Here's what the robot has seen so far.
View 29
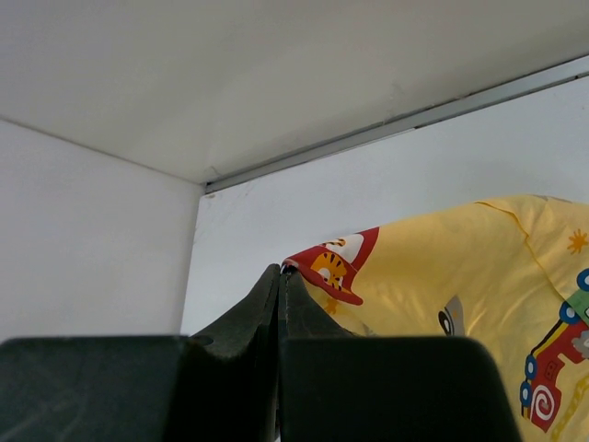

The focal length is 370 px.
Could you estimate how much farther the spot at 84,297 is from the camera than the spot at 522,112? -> approximately 305 mm
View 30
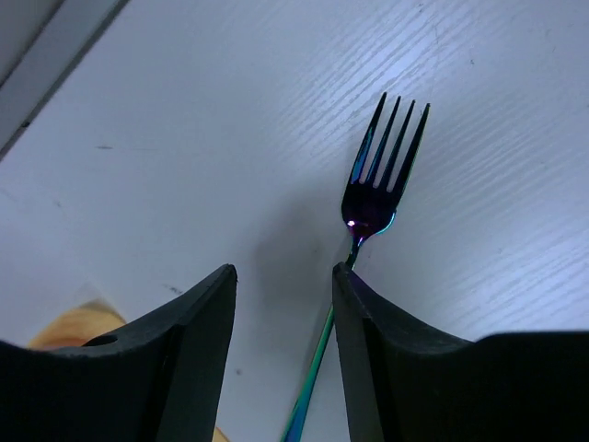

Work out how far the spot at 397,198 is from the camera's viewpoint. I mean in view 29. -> approximately 545 mm
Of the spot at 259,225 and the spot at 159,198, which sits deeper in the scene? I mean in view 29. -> the spot at 159,198
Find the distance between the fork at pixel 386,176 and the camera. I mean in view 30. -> approximately 154 mm
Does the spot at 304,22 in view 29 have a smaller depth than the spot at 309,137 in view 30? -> no
